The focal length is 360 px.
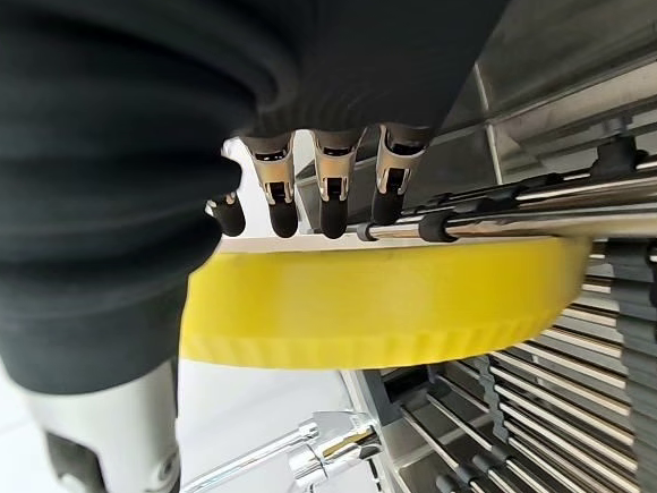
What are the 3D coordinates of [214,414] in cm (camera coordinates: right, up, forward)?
(-15.7, -23.2, 47.6)

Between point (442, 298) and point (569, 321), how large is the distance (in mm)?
140

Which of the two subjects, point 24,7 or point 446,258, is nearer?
point 24,7

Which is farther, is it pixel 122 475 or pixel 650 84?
pixel 650 84

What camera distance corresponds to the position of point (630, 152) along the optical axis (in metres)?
0.14

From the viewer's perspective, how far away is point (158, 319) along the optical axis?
0.06m

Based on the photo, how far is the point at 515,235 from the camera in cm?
15.4

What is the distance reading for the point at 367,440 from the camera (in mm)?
383

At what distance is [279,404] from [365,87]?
0.50 meters

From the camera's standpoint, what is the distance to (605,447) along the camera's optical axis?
7.95 inches

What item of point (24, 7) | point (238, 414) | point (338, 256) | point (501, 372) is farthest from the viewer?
point (238, 414)

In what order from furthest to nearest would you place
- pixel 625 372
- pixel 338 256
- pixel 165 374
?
1. pixel 625 372
2. pixel 338 256
3. pixel 165 374

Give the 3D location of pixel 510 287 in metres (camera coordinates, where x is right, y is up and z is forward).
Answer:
(0.064, -0.015, 0.128)

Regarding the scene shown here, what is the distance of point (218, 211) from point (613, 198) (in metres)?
0.16

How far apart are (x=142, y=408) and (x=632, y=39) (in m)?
0.27

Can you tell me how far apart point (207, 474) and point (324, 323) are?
477 millimetres

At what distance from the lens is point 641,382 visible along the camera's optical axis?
0.17 m

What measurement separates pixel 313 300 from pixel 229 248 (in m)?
0.13

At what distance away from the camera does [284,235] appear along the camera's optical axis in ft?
0.64

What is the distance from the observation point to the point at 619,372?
7.24 inches

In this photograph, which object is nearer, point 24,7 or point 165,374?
point 24,7

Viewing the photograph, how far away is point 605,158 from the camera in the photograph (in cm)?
14.5

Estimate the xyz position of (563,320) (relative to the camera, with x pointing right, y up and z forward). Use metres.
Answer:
(0.138, -0.044, 0.212)
